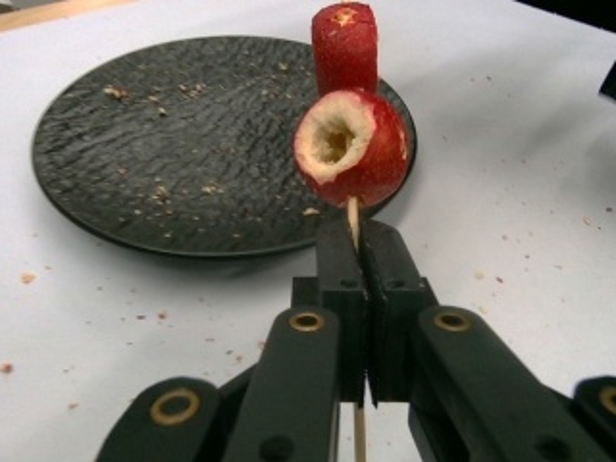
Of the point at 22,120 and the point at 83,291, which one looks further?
the point at 22,120

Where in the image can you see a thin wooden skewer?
[353, 216]

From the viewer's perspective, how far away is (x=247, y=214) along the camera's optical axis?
7.93 inches

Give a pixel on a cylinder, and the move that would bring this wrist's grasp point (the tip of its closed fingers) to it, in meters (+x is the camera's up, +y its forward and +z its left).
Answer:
(345, 43), offset (0.052, -0.015, 0.002)

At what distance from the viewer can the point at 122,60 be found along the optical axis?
276 millimetres

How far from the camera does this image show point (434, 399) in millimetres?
68

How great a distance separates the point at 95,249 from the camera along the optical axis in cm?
19.9

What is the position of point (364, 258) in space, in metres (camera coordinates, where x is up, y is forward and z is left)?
(-0.006, 0.094, -0.013)

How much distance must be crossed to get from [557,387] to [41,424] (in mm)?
194

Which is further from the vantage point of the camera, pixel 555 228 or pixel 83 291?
pixel 555 228

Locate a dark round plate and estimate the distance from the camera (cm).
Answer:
(145, 154), 23.0 cm

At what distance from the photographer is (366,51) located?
0.330ft

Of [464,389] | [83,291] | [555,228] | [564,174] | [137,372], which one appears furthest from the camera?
[564,174]

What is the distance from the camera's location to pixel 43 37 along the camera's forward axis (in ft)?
1.10

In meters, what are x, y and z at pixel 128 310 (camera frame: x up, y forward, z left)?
(-0.034, 0.178, 0.077)

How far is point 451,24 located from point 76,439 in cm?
43.8

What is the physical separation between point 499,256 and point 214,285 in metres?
0.14

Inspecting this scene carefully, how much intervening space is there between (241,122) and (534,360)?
20.2 cm

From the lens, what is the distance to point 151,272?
19.2 cm

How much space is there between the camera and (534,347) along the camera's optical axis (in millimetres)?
177
